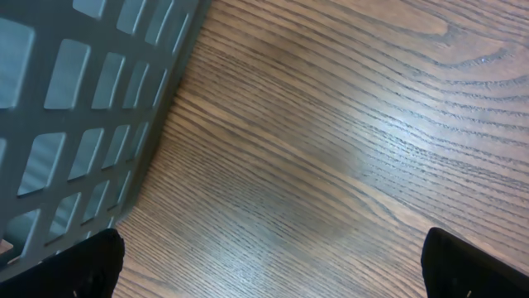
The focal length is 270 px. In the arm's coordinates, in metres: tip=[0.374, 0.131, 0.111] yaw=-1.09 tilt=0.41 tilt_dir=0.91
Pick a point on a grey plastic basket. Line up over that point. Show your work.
Grey plastic basket: at (94, 53)
Spot straight below the gripper: (291, 181)
Offset right in the picture ≈ -0.073 m
Offset up in the picture ≈ 0.071 m
Picture right, in the arm's axes = (cos(yaw), sin(yaw)) = (cos(-1.09), sin(-1.09)) = (0.462, -0.887)
Picture up, in the arm's axes = (-sin(yaw), cos(yaw)) = (0.887, 0.462)
Move = offset right × picture right + offset up × picture up = -0.073 × (0.462, -0.887) + 0.071 × (0.887, 0.462) = (0.029, 0.098) m
New position = tip + move = (0.374, 0.131) + (0.029, 0.098) = (0.403, 0.229) m
Length of the move = √(0.029² + 0.098²) = 0.102 m
Already lined up (within 0.02 m)? 0.102 ≥ 0.02, so no
